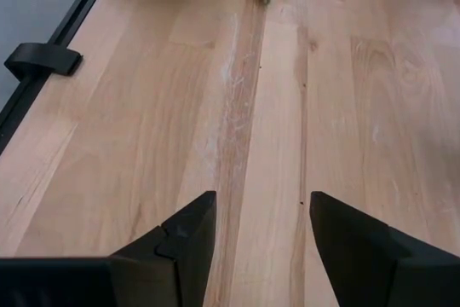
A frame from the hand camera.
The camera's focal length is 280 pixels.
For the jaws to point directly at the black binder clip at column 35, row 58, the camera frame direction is up.
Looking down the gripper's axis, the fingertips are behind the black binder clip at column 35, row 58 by 6.3in.
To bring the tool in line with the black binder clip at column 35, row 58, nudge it left.
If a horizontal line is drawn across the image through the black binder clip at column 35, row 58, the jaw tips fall below it.
